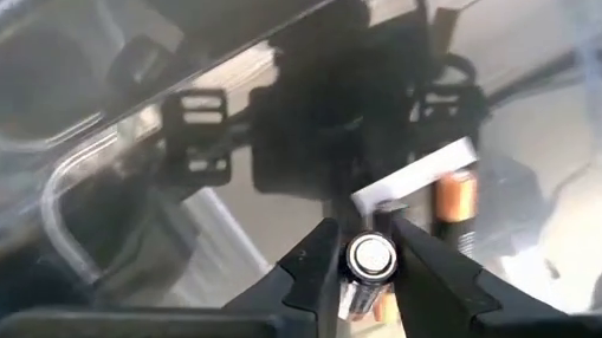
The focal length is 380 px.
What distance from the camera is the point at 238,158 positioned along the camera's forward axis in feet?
0.407

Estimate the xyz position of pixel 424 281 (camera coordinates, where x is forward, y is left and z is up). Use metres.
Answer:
(0.072, -0.024, -0.022)

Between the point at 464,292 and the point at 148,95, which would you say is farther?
the point at 148,95

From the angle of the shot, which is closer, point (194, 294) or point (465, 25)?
point (465, 25)

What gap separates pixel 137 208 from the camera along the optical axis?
130mm

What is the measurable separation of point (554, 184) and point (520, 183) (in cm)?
1.2

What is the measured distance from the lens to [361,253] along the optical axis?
0.291 ft

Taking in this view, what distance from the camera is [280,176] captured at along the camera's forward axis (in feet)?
0.413

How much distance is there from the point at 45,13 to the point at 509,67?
13.6cm

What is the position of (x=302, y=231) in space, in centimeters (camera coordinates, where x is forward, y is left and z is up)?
(13.2, -0.1, -2.1)

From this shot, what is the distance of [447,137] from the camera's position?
0.397 ft

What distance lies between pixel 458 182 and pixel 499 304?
6.4 centimetres

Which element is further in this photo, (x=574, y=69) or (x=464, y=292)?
(x=574, y=69)

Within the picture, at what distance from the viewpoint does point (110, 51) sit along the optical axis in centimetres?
11.4

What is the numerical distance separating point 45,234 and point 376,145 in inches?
4.58

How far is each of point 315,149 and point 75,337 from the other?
0.306ft

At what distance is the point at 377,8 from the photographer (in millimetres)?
108

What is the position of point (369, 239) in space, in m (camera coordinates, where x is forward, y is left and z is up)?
(0.090, -0.016, -0.017)

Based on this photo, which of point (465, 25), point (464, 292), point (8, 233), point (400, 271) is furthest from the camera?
point (8, 233)

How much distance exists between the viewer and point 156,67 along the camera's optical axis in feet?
0.378

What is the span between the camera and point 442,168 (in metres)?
0.122

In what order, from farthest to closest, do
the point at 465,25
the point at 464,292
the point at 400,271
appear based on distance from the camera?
the point at 465,25
the point at 400,271
the point at 464,292
